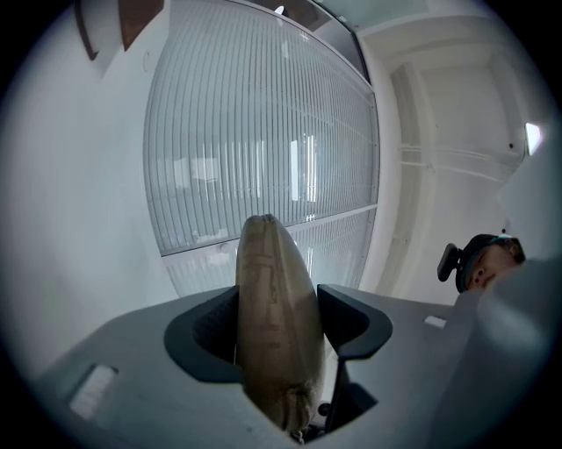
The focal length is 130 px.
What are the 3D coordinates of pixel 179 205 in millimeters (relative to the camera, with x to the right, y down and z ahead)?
(-287, -50, 322)

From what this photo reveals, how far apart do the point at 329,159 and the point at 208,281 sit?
772 millimetres

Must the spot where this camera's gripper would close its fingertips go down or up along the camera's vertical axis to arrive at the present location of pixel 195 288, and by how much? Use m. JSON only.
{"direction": "down", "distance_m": 0.179}

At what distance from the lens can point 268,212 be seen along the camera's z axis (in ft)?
1.622

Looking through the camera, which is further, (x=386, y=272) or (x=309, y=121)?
(x=386, y=272)

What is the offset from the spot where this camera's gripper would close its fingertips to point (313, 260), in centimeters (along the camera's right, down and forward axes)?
(17.5, 15.6, 61.5)

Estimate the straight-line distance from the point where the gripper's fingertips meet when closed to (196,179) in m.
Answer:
0.379

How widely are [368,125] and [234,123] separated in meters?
1.085

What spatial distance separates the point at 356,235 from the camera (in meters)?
0.996

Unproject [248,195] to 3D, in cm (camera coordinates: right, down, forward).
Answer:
(-11.0, -9.4, 43.5)

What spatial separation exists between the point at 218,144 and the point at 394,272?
9.248 feet

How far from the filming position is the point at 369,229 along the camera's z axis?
1.129 m

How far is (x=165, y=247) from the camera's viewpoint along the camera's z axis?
12.48 inches

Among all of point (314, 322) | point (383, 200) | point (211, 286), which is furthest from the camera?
point (383, 200)

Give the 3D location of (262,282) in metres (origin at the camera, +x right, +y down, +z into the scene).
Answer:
(-0.011, 0.038, 0.080)

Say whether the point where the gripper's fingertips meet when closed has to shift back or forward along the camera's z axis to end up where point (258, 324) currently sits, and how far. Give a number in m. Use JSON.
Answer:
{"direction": "back", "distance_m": 0.043}

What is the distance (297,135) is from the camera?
0.483 metres

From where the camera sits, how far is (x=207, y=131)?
1.019 feet

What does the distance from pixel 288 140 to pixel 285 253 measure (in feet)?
1.663

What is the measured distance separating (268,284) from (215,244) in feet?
1.216

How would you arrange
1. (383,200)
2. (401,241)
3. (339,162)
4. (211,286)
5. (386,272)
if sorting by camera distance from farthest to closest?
(386,272) > (401,241) > (383,200) > (339,162) > (211,286)

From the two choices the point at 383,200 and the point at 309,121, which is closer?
the point at 309,121

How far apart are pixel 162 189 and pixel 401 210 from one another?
2.557 metres

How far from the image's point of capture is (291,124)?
0.455m

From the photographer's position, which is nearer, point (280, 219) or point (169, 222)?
point (169, 222)

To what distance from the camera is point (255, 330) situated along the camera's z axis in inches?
2.61

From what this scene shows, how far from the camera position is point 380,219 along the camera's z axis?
1.168 metres
